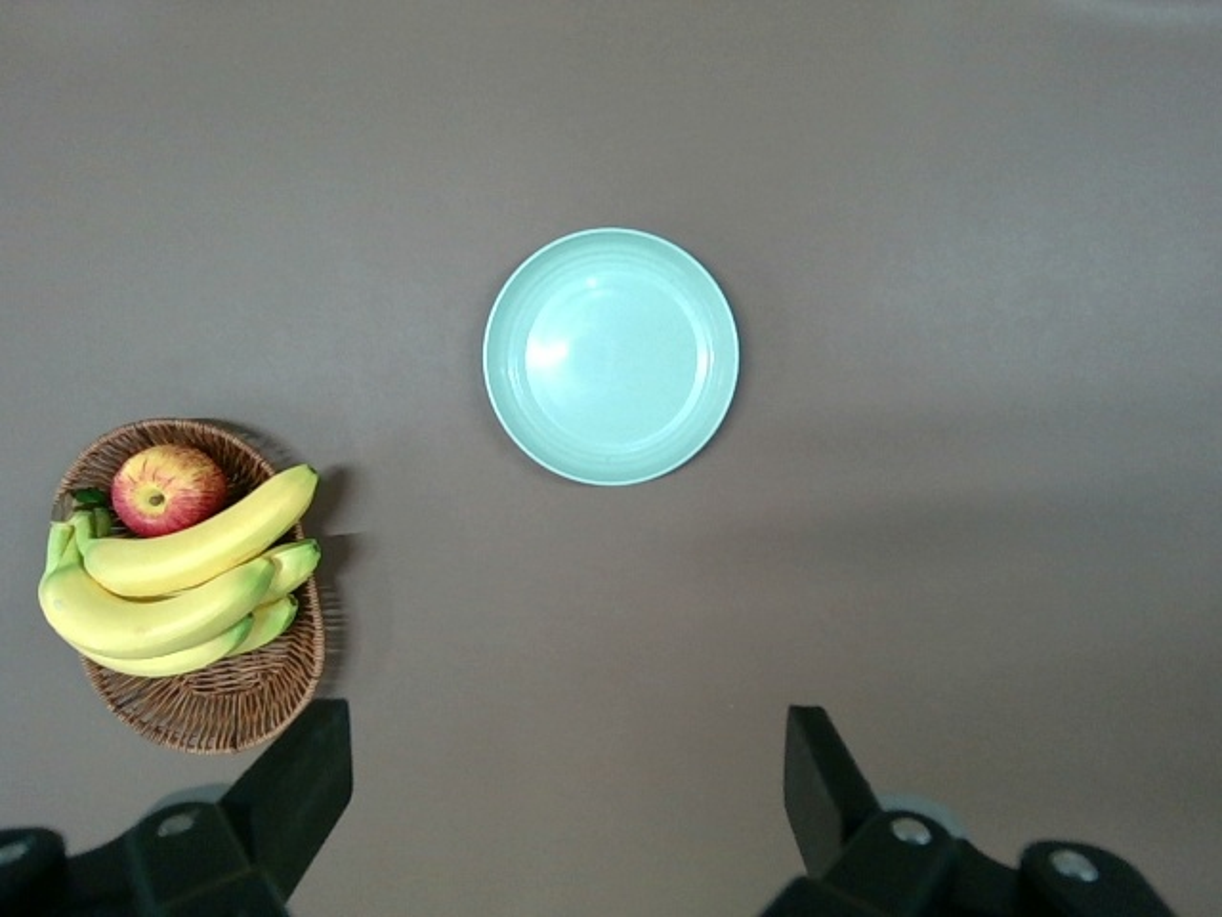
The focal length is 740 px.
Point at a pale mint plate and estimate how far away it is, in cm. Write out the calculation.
Pixel: (611, 356)
Edges: (611, 228), (611, 486)
Apparent size = 486 - 228 = 258 px
Physical size ≈ 20.0 cm
Distance from the camera = focal length · physical size / apparent size = 740 · 20.0 / 258 = 57.4 cm
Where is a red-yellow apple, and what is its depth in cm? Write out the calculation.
Pixel: (168, 488)
Edges: (147, 448), (187, 527)
Apparent size = √((187 - 147)² + (527 - 448)²) = 89 px
Physical size ≈ 6.5 cm
Distance from the camera = focal length · physical size / apparent size = 740 · 6.5 / 89 = 54.0 cm
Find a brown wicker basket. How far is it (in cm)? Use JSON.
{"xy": [210, 698], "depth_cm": 62.3}
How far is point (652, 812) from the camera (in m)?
0.643
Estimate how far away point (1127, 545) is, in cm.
61.3
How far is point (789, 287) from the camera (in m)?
0.593
